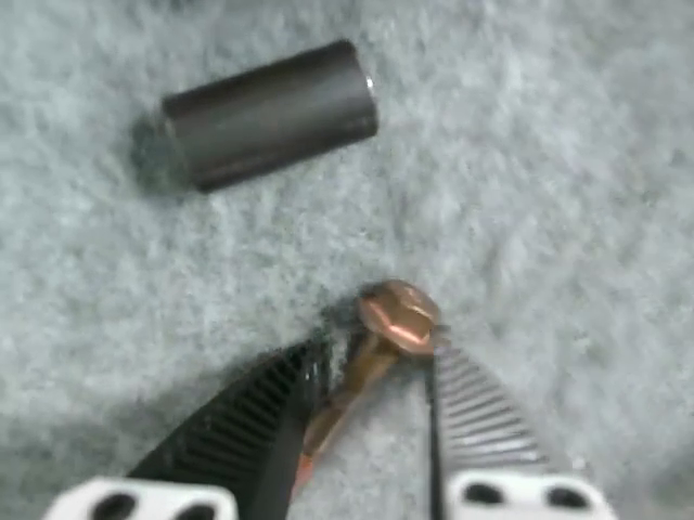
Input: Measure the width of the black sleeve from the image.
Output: It's about 1.7 centimeters across.
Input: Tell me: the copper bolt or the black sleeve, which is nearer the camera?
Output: The black sleeve, by the look of it.
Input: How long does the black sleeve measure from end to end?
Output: Roughly 3.5 centimeters.
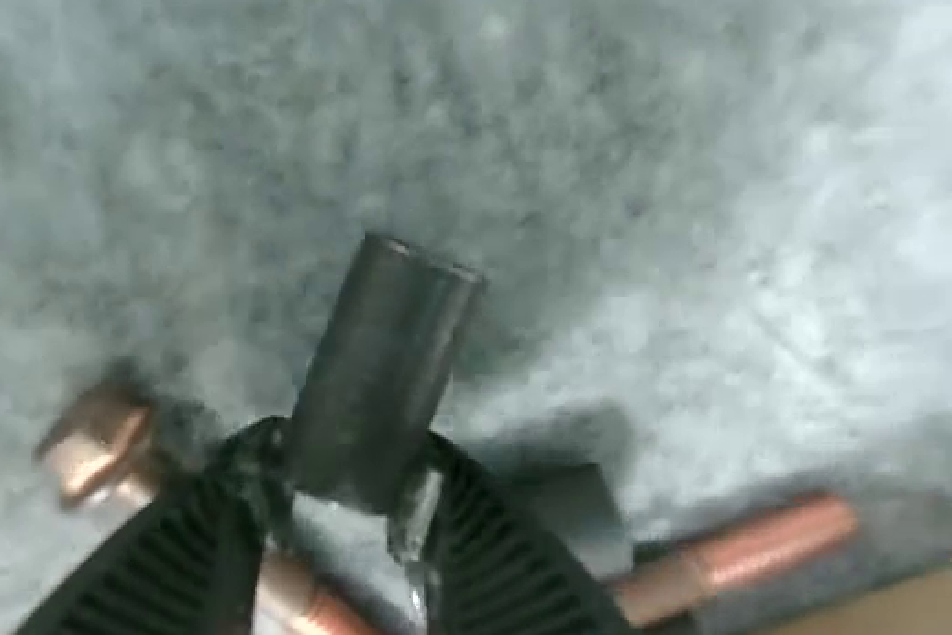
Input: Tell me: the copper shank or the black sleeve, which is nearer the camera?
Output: The black sleeve, by the look of it.
